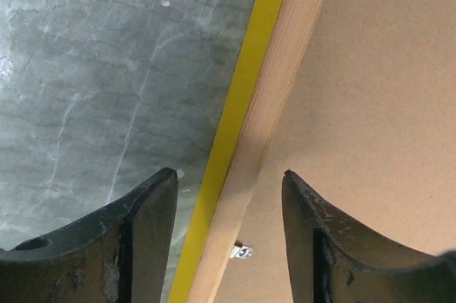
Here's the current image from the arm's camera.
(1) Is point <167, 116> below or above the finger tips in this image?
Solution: above
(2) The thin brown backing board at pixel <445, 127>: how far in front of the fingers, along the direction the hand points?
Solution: 1.9 in
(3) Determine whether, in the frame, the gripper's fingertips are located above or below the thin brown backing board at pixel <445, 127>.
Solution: below
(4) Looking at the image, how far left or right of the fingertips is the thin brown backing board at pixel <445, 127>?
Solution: right: 4.5 in
